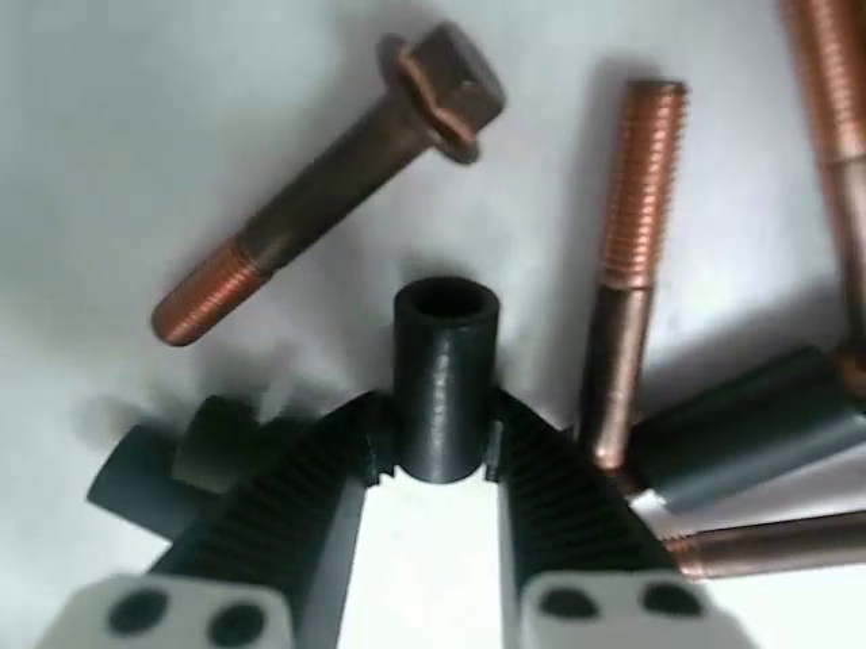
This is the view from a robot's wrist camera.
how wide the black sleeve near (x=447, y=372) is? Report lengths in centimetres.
1.8
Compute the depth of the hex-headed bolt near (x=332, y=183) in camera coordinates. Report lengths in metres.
0.099
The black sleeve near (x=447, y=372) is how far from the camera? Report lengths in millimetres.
106
